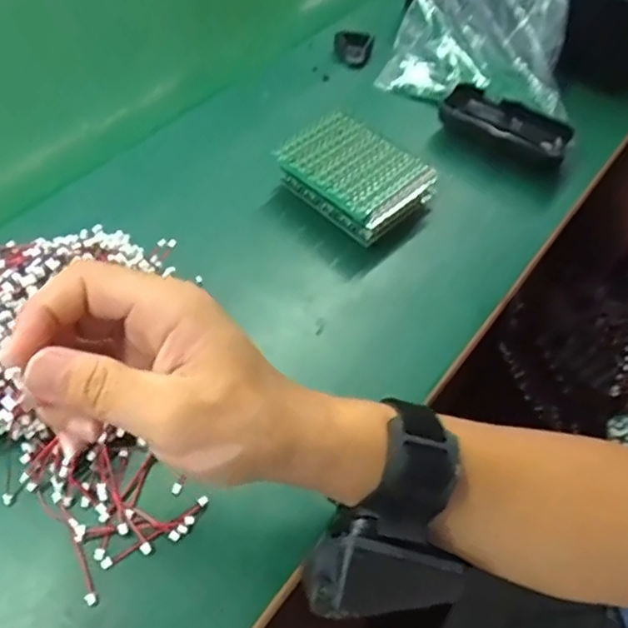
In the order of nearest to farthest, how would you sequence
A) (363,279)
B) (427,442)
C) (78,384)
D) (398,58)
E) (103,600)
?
(78,384), (427,442), (103,600), (363,279), (398,58)

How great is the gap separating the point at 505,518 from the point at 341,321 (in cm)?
16.7

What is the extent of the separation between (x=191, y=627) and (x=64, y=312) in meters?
0.17

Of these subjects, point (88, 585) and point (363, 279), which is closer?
point (88, 585)

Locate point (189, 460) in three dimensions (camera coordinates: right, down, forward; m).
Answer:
(-0.045, 0.053, 0.225)

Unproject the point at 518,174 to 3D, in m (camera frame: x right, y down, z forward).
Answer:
(0.166, -0.113, 0.506)

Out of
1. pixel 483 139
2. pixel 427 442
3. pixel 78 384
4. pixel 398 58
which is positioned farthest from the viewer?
pixel 398 58

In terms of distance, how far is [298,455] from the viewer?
0.808 ft

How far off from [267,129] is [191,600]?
0.46 meters

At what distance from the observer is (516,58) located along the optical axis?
1.880ft

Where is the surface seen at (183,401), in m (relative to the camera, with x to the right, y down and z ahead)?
(-0.047, 0.032, 0.224)

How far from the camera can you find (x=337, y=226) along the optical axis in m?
0.46

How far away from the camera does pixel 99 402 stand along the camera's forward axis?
0.730 ft

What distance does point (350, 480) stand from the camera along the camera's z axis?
0.866 feet

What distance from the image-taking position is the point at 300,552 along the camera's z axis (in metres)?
0.32

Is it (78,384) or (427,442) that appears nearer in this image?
(78,384)

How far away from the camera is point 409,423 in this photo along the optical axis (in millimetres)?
267

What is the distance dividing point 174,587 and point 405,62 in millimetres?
493

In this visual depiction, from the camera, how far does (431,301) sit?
447 mm

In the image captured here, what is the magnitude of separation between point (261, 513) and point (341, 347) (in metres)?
0.13

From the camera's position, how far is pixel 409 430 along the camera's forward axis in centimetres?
26.5

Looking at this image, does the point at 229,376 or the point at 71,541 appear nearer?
the point at 229,376

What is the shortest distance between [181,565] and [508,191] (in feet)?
1.21
